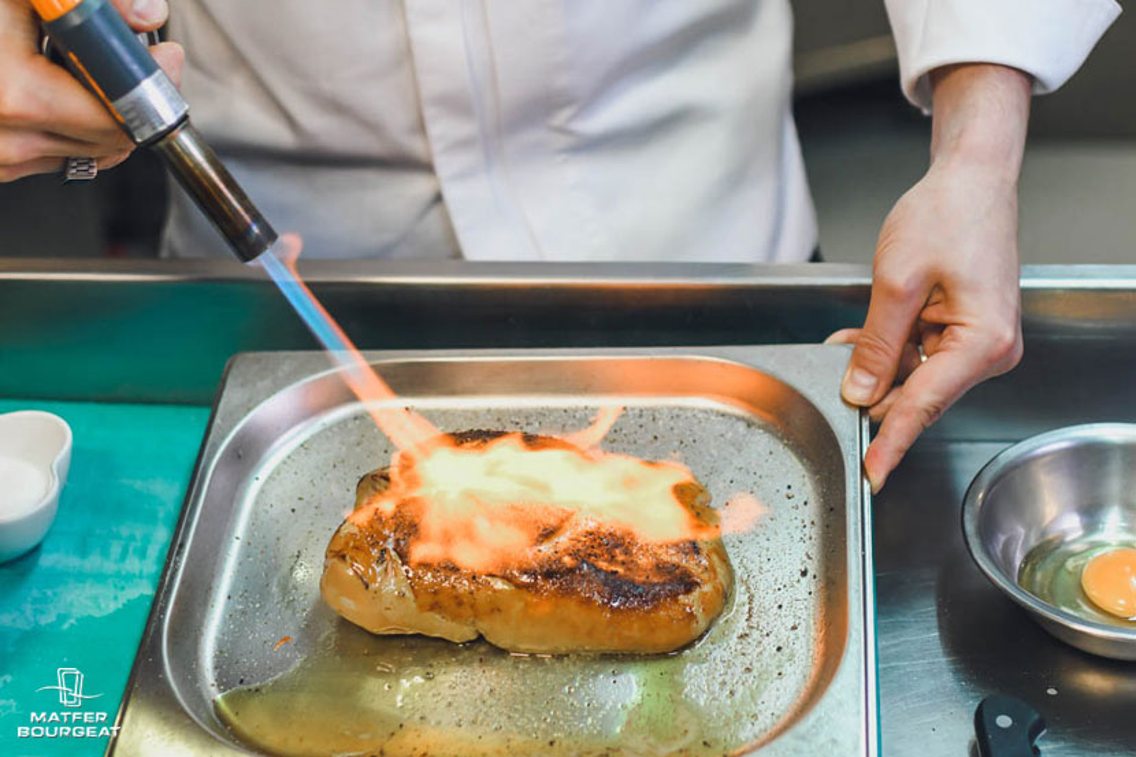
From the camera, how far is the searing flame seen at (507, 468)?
Approximately 73.7 centimeters.
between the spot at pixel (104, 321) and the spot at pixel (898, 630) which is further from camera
The spot at pixel (104, 321).
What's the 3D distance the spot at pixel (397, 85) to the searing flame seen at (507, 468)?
Approximately 21.7 centimeters.
